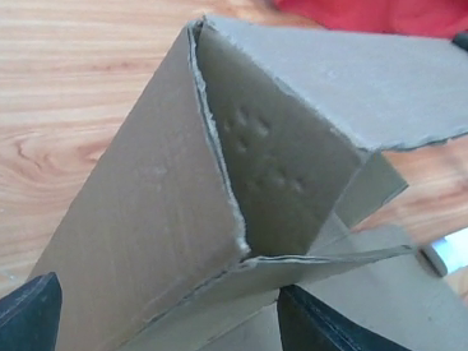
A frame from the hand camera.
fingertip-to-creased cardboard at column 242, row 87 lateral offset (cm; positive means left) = -1.7
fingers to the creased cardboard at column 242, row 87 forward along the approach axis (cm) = 1.7
